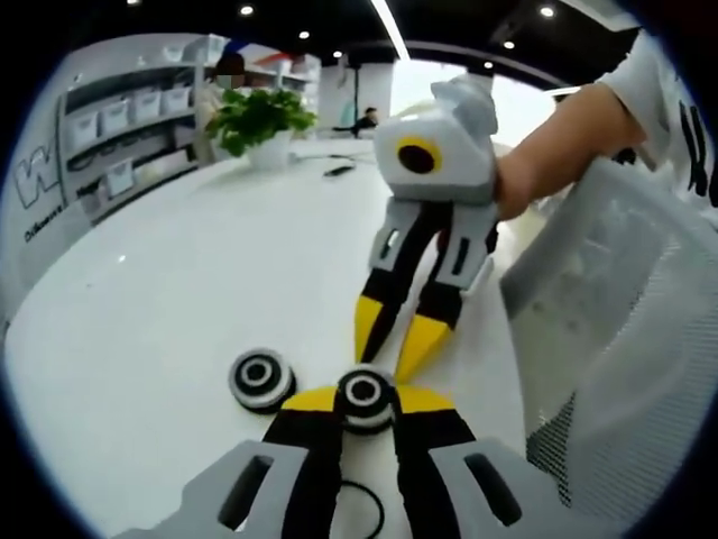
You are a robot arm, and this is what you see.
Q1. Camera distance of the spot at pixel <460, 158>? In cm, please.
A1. approx. 11.6 centimetres

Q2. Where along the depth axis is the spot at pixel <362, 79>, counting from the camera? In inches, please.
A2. approx. 149.2 inches

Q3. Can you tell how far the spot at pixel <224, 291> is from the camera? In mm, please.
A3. approx. 212 millimetres

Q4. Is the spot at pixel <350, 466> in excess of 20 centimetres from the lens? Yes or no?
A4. no

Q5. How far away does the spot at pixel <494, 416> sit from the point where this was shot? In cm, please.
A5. approx. 12.2 centimetres

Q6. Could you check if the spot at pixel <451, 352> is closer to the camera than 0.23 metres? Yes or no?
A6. yes

